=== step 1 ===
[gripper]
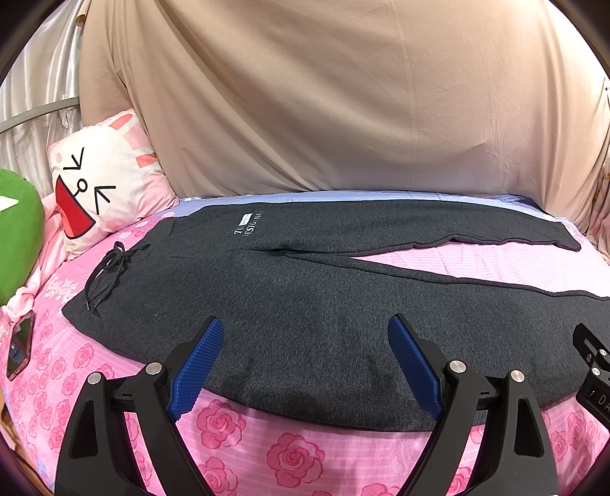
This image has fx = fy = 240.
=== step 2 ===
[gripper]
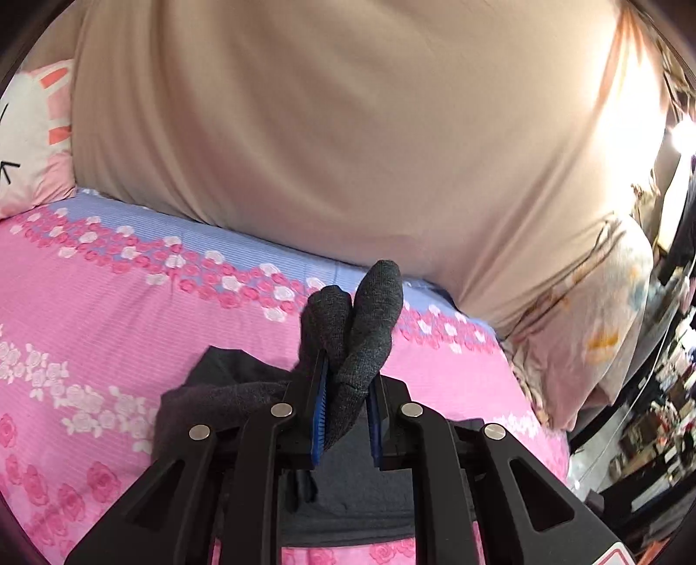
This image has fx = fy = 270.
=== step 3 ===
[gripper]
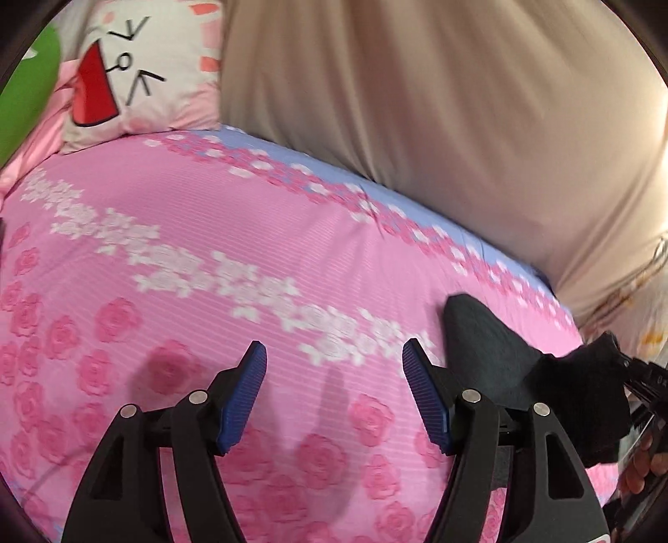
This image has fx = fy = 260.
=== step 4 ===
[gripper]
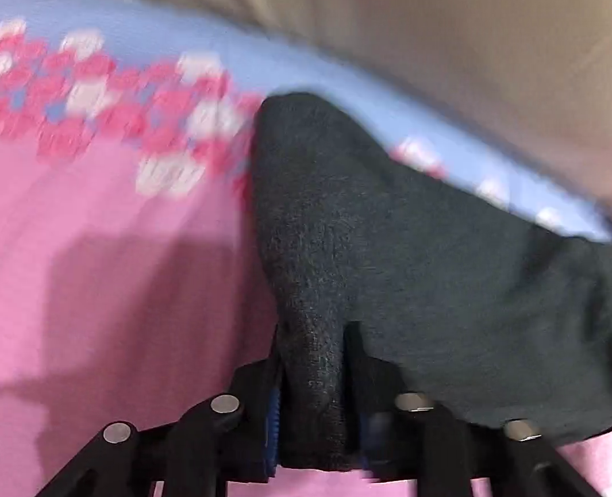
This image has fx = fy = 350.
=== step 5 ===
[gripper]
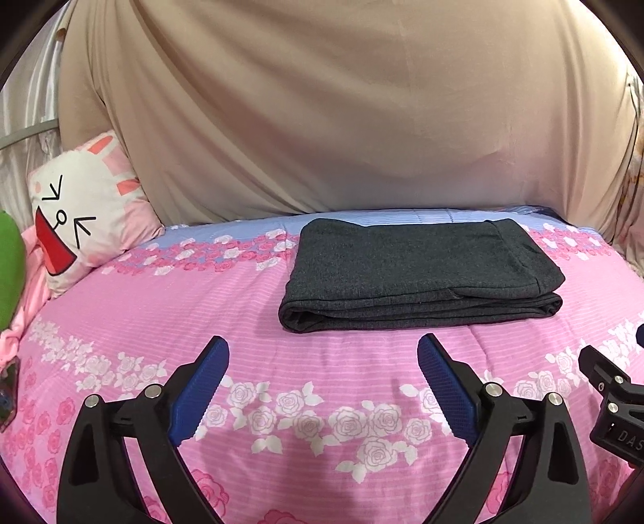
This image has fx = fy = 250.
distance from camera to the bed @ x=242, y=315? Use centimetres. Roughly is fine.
Around 25 centimeters.
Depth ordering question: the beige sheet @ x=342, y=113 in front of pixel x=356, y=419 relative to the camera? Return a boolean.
False
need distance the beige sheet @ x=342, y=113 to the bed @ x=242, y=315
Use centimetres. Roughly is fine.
It comes to 32 centimeters.
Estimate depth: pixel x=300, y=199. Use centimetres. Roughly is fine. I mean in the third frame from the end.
Approximately 35 centimeters.
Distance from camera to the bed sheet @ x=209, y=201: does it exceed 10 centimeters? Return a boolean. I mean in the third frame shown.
True
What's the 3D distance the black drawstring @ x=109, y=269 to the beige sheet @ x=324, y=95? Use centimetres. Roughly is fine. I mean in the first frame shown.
My estimate is 46 centimeters.
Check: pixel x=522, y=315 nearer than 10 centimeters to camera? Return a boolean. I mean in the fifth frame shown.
False
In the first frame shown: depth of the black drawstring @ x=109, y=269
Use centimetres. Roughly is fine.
About 28 centimeters from the camera.
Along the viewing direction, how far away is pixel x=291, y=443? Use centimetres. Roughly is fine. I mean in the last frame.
It's 13 centimeters away.
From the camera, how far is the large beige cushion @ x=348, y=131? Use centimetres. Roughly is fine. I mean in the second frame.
That's 33 centimeters.
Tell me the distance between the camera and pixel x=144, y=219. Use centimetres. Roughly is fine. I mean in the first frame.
I'd estimate 51 centimeters.
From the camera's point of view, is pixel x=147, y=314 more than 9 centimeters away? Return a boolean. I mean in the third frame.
True
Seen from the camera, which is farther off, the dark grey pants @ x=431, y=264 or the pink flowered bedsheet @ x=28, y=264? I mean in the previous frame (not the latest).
The dark grey pants are more distant.
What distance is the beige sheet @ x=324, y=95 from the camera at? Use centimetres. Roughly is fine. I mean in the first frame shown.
Maybe 34 centimeters.
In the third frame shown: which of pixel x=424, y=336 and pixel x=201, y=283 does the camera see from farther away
I think pixel x=424, y=336.
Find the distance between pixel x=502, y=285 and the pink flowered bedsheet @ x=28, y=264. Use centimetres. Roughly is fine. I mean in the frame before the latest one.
28 centimeters or so.
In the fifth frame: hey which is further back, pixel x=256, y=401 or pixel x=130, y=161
pixel x=130, y=161
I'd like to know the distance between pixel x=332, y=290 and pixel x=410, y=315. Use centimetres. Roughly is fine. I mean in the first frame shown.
roughly 8 centimeters
